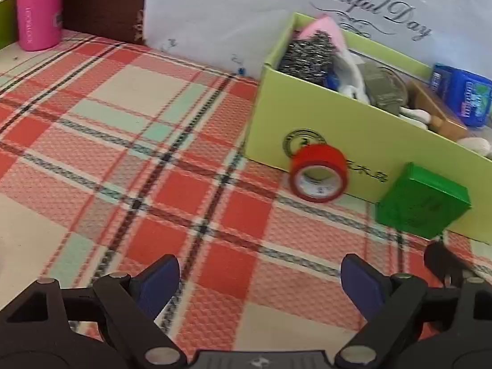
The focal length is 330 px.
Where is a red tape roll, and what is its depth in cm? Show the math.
Location: (320, 169)
Edges: (289, 173), (347, 173)
Size in pixels = 347 − 289 = 58 px
Real size ≈ 4.3 cm
Depth = focal length × real size ÷ size in pixels = 330 × 4.3 ÷ 58 = 24.5 cm
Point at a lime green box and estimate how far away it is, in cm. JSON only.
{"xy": [295, 113], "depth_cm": 23.4}
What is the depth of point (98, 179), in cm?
22.4
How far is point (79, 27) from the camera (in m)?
0.382
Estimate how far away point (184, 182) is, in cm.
24.3
